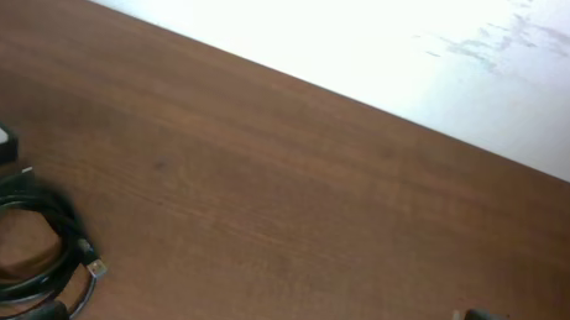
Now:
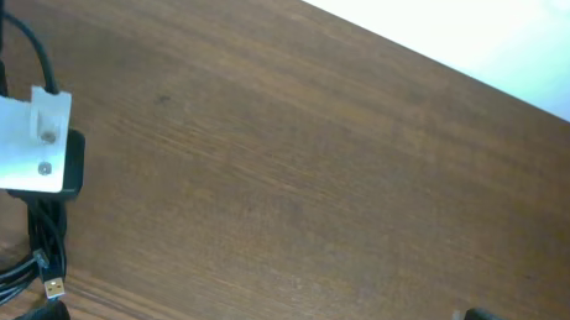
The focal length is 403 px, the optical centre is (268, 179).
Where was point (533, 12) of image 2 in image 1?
[482, 76]
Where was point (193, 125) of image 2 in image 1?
[186, 188]
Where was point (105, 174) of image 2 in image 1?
[107, 236]
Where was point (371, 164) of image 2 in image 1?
[351, 216]
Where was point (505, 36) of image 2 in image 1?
[462, 96]
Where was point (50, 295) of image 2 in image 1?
out of view
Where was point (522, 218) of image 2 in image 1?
[497, 259]
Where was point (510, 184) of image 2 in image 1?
[482, 228]
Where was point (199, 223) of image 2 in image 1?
[194, 277]
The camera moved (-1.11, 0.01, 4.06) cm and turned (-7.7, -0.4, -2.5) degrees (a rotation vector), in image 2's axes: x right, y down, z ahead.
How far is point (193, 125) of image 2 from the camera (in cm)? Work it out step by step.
Match in image 1: (186, 188)
Lens distortion: small
Corrected for the turn = (186, 188) rotated by (7.7, 0.4, 2.5) degrees = (189, 130)
Disparity in y = 130 - 125 = 5 px, too small to triangulate
Depth by eye ≈ 40.8 cm
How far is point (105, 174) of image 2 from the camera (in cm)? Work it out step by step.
Match in image 1: (107, 236)
Lens distortion: small
Corrected for the turn = (107, 236) rotated by (7.7, 0.4, 2.5) degrees = (111, 174)
Disparity in x = 111 - 105 = 6 px, too small to triangulate
Depth by eye ≈ 37.1 cm
